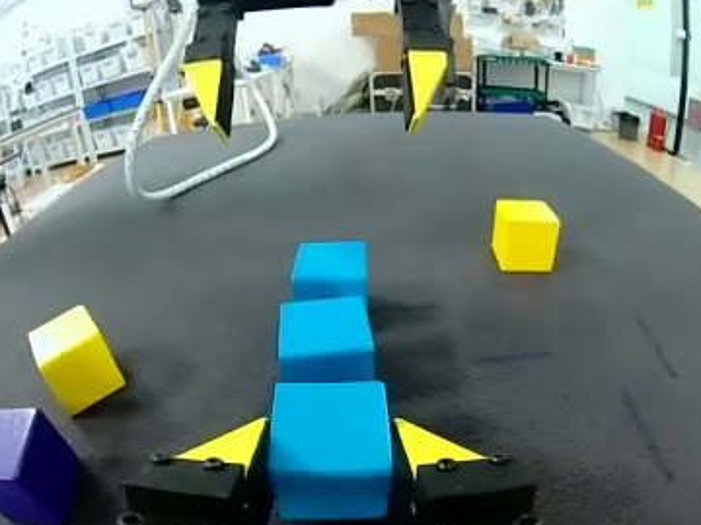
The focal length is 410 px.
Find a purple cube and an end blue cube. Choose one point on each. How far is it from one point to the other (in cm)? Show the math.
Purple cube: pixel (18, 465), depth ≈ 8.3 cm
End blue cube: pixel (330, 269), depth ≈ 16.7 cm
Offset across the image ≈ 10.8 cm
Depth offset = 16.7 − 8.3 = 8.4 cm
Total distance = √(offset across the image² + depth offset²) = √(10.8² + 8.4²) = 13.7 cm
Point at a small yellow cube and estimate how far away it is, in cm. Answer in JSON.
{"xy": [74, 362], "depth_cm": 13.3}
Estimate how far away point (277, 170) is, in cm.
37.9
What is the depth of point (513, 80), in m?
3.688
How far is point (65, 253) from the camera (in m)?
0.267
